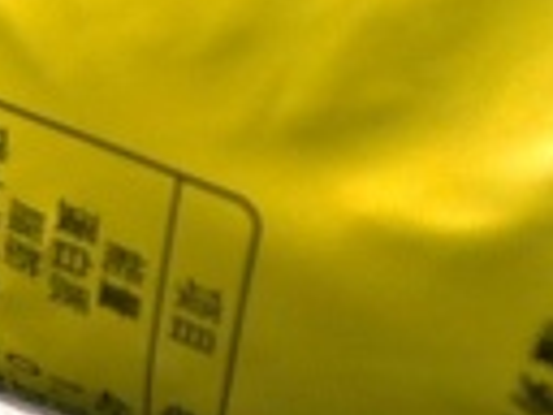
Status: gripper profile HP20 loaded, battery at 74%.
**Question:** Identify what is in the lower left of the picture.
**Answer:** a printed panel with dark characters

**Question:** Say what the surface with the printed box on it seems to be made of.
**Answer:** It looks like thin, shiny plastic film or foil.

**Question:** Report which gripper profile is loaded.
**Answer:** HP20

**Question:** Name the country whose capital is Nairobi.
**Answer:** Kenya

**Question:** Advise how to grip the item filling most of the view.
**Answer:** Pinch it gently and avoid squeezing hard, since it looks like soft packaging that could crumple or tear.

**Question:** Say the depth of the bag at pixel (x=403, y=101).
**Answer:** 2 inches

